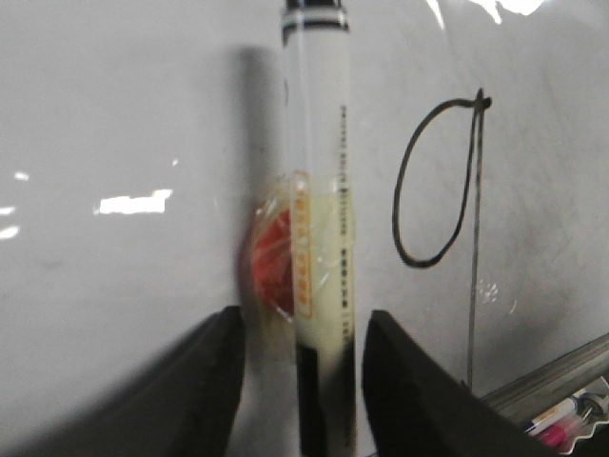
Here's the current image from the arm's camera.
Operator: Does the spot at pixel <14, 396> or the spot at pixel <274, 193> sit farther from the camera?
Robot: the spot at pixel <274, 193>
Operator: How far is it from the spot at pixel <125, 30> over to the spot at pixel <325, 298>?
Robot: roughly 0.074 metres
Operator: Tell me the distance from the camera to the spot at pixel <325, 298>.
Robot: roughly 0.105 metres
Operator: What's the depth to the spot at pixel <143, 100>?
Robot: roughly 0.107 metres
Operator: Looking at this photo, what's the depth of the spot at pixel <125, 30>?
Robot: roughly 0.104 metres
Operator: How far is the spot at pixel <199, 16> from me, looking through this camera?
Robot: roughly 0.112 metres
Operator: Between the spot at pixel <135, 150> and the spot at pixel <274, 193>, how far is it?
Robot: roughly 0.037 metres
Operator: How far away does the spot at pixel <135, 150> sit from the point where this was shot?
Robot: roughly 0.108 metres
